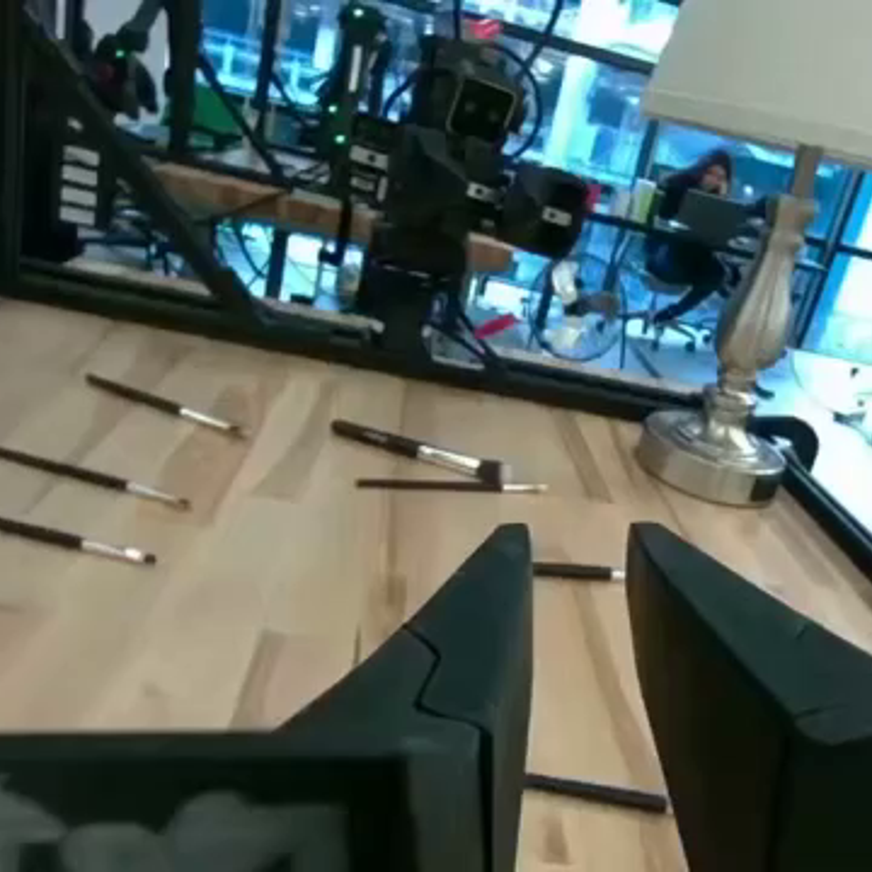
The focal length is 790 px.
the dark handle at pixel x=42, y=463 left/right from fingers - left by 11 inches
the thin dark stick at pixel x=623, y=798 depth along approach from fingertips - 6 inches
the dark handle at pixel x=42, y=463 offset from the fingertips along pointing direction - 12 inches
Wrist-cam up/down from the gripper's centerline toward the thin dark stick at pixel x=623, y=798 - down
